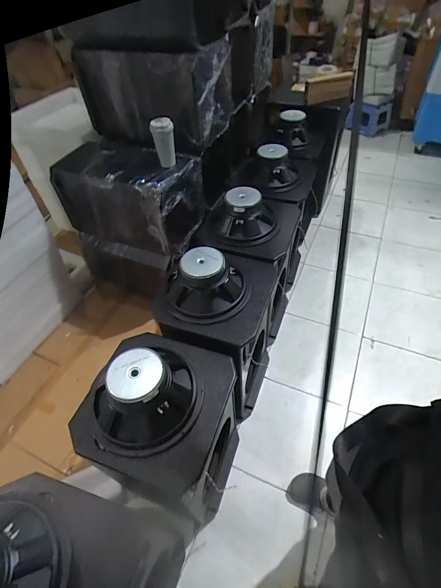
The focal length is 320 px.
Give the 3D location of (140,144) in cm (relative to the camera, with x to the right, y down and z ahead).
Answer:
(-36.6, -68.2, 146.1)

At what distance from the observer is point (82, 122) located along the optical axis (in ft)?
4.84

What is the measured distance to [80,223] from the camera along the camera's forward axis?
5.064 ft

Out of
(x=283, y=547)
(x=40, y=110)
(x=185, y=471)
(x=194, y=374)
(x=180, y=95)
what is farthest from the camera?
(x=40, y=110)

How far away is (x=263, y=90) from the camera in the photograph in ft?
6.26

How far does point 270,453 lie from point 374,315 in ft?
2.93

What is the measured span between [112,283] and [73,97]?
2.969 feet

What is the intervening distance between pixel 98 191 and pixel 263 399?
1.13 metres

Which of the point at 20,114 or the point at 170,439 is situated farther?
the point at 20,114

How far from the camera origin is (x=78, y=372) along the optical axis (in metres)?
1.46

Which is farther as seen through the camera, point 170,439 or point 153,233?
point 153,233

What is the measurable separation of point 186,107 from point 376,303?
1.32 m

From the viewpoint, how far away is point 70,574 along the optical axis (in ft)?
2.06

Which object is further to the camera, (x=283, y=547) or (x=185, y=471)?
(x=283, y=547)

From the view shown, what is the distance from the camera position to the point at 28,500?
2.194 feet

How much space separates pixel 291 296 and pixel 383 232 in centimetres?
88.0

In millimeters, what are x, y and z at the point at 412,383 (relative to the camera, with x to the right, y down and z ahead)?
(841, 394, 1403)

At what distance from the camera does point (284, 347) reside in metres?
1.55

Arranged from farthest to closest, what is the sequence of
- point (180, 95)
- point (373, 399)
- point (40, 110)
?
point (40, 110)
point (373, 399)
point (180, 95)

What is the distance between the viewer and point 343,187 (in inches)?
104.36

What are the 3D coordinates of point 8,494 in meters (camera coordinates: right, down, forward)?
(-0.454, 0.430, 0.684)

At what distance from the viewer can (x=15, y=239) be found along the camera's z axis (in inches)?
54.91

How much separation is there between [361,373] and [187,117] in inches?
52.31
